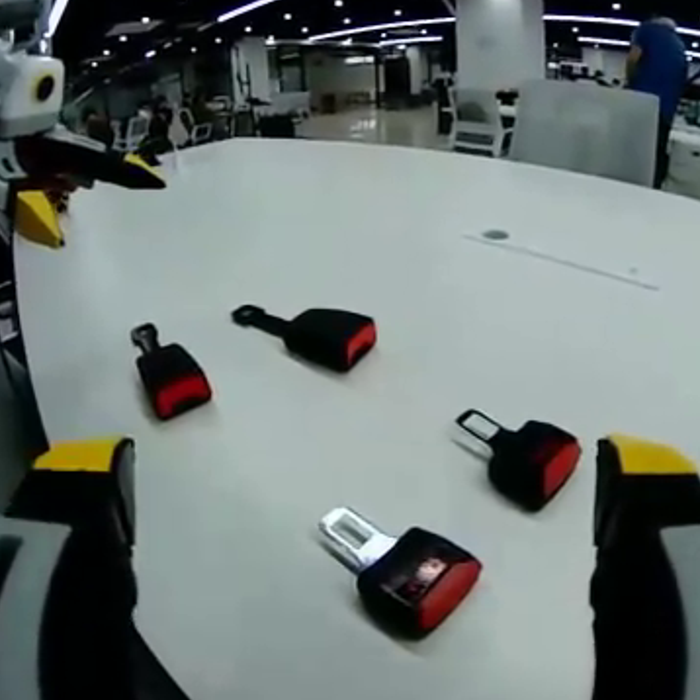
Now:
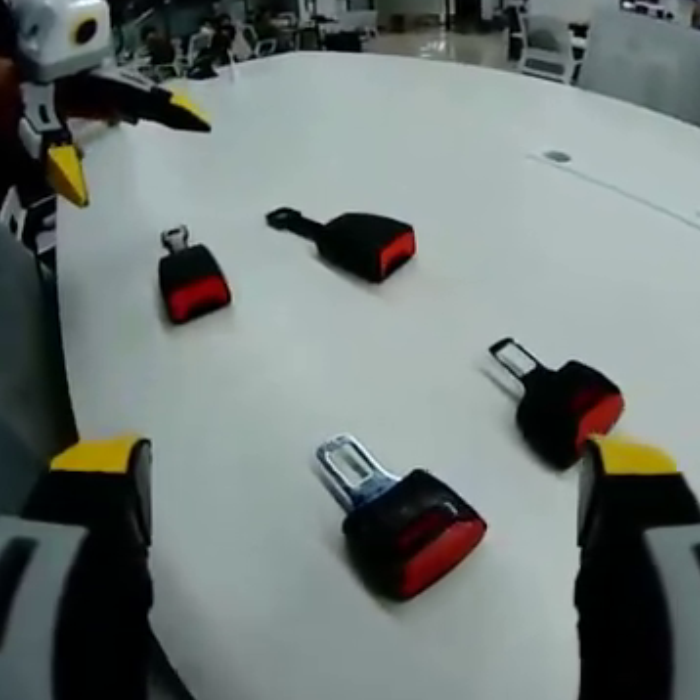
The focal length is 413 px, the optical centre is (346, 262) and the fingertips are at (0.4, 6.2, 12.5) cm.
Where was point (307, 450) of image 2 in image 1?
[308, 526]
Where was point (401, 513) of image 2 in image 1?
[406, 565]
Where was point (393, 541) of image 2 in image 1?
[403, 589]
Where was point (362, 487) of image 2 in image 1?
[366, 550]
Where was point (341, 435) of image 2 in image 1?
[336, 509]
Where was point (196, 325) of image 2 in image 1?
[182, 421]
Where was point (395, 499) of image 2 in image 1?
[399, 554]
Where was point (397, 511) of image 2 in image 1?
[402, 564]
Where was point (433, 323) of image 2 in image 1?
[401, 404]
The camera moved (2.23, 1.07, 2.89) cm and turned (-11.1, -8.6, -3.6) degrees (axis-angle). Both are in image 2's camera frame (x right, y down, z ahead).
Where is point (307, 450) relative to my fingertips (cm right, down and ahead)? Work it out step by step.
Same point in image 1: (308, 526)
Lens distortion: too large to triangulate
Depth by eye ≈ 20.0 cm
Right of the camera ≈ -2.0 cm
Down from the camera ≈ 9.9 cm
Offset = (right, down, depth) − fingertips = (-2.0, 9.9, 20.0) − (0.4, 6.2, 12.5) = (-2.4, 3.7, 7.5) cm
Between the fingers? no
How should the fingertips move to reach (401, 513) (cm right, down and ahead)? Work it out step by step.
Same point in image 1: (406, 565)
Lens distortion: too large to triangulate
Depth by eye ≈ 14.3 cm
Right of the camera ≈ 2.2 cm
Down from the camera ≈ 10.1 cm
Offset = (right, down, depth) − fingertips = (2.2, 10.1, 14.3) − (0.4, 6.2, 12.5) = (1.8, 3.9, 1.8) cm
Between the fingers? no
